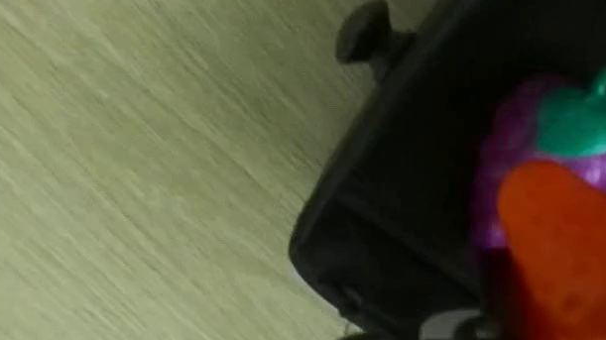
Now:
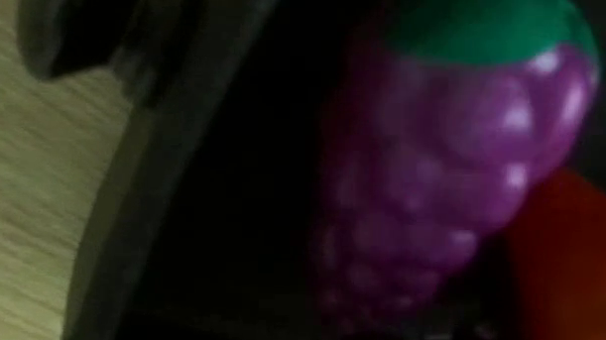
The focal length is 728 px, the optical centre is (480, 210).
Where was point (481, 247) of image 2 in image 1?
moved
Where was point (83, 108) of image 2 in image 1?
[346, 91]
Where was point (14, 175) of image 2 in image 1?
[305, 120]
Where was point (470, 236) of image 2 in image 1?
moved
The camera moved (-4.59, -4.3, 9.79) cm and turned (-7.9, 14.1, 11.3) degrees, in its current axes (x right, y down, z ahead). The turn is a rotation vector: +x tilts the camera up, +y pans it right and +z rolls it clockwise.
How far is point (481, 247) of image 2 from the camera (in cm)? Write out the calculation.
In image 1: it moved, so can't triangulate
Depth ≈ 13.1 cm
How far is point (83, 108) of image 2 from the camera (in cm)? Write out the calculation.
In image 1: (346, 91)
Lens distortion: small
Without the rotation = (346, 91) rotated by (7.9, -14.1, -11.3) degrees = (106, 21)
Parallax in y = 21 - 108 = -87 px
Pixels from centre = 21 - 210 = -189 px
Depth = (focal length * move down - pixels from centre * move ahead) / parallax = (728 * (-4.3) - (-189) * 9.79) / (-87) = (-3130.4 - (-1850.31)) / (-87) = -1280.09 / (-87) = 14.7 cm
